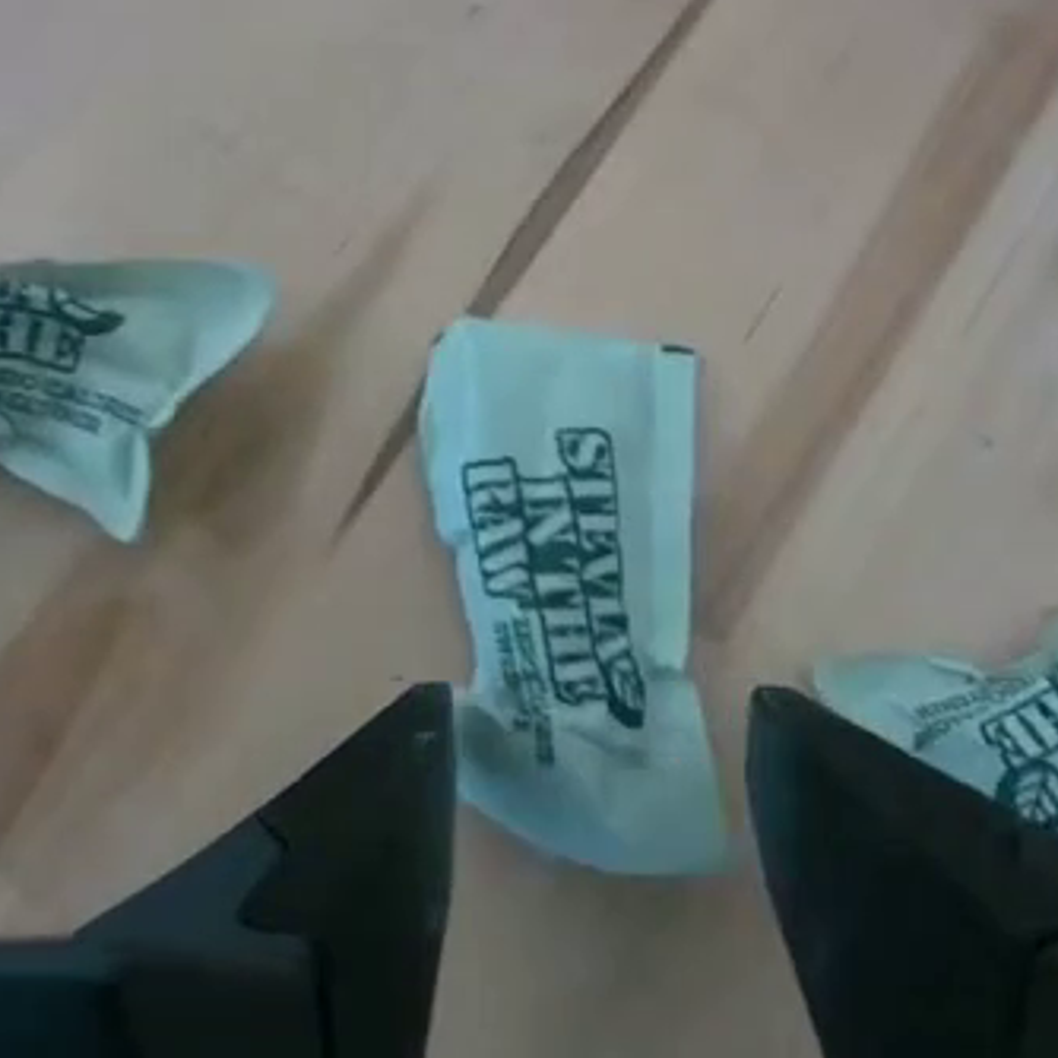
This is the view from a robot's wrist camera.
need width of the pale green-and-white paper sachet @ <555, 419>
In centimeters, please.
2.4 centimeters
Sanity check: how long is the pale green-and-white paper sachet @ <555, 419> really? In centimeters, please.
5.9 centimeters
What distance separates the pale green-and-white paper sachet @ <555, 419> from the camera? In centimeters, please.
11.3 centimeters
